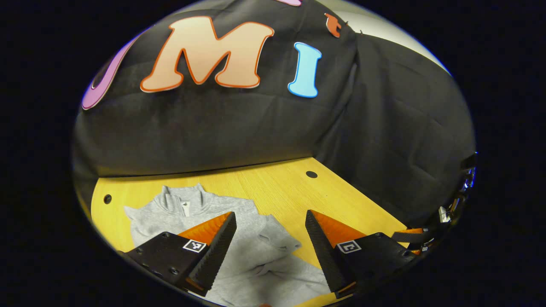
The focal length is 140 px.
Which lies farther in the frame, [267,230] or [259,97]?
[259,97]

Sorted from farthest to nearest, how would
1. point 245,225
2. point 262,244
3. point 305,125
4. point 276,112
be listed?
1. point 305,125
2. point 276,112
3. point 245,225
4. point 262,244

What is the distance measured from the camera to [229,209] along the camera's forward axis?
30.6 cm

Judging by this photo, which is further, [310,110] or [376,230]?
[310,110]

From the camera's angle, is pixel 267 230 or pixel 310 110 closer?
pixel 267 230

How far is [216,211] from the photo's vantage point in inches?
11.68

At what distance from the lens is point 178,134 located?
0.301 meters

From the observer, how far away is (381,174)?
0.531 m

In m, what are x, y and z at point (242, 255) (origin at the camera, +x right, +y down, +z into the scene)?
(-0.060, 0.223, 0.199)

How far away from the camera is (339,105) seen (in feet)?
1.751

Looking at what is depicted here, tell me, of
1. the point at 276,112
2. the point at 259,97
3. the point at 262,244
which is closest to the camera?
the point at 262,244

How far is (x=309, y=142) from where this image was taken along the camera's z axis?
0.558 metres

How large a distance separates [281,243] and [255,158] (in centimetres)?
32.8

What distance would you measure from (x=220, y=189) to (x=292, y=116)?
1.178 ft

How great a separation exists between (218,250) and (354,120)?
0.701 metres

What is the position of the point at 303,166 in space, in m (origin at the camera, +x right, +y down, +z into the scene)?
(0.129, 0.047, 0.578)

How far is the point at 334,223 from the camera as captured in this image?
10.4 cm

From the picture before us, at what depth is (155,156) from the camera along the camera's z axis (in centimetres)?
29.5

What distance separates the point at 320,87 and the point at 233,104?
32.9cm

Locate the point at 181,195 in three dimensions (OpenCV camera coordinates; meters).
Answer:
(-0.261, 0.126, 0.312)

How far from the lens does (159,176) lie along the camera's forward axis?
1.151 feet

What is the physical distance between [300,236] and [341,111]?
0.607 metres

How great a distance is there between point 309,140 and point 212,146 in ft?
1.233
